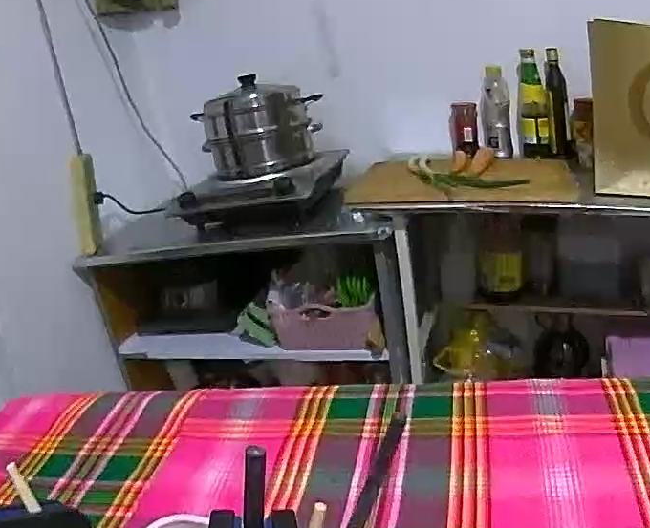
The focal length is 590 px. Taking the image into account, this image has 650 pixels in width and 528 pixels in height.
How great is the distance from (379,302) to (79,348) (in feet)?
2.314

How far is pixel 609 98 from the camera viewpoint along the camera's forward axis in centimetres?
91.0

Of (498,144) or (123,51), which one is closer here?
(498,144)

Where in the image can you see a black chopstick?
(252, 506)

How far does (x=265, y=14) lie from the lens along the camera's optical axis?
145.0 centimetres

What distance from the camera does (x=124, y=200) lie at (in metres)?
1.453

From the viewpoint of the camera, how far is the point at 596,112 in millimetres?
933

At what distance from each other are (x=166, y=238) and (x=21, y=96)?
18.41 inches

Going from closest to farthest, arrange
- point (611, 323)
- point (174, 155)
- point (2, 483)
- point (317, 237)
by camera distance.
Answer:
point (2, 483) → point (317, 237) → point (611, 323) → point (174, 155)

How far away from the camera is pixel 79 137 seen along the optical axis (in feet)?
4.276

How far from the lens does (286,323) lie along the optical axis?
4.040 feet

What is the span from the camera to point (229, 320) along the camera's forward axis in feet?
4.468

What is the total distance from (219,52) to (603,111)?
100.6 cm

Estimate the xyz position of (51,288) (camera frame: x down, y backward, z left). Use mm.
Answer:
(39, -1212, 605)

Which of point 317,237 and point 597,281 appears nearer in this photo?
point 317,237

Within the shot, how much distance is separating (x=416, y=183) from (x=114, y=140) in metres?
0.772

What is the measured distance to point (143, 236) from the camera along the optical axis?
133.6 centimetres

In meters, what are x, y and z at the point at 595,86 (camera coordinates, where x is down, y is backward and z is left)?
(-0.325, -0.917, -0.471)
